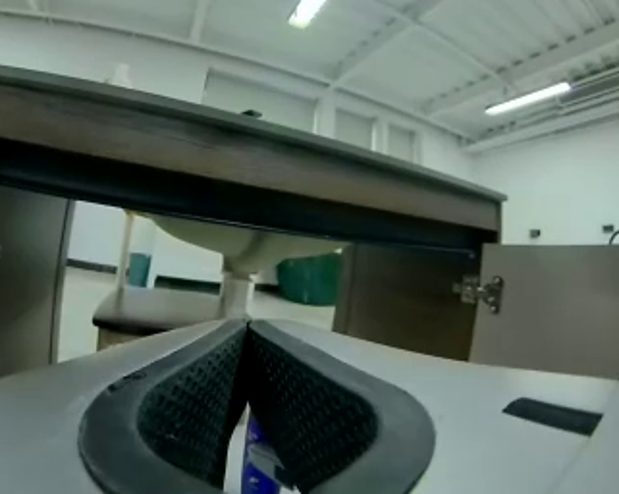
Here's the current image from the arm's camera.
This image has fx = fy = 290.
Let me know the depth of the spot at (286, 168). Use metres.

Maybe 0.27 m.

Let me know the depth of the spot at (280, 296). Use metres.

Maybe 3.09 m.

Let me know the depth of the spot at (496, 85). Use metres.

Maybe 3.08 m.

Let me know the depth of the spot at (444, 141). Use metres.

Maybe 4.65 m.

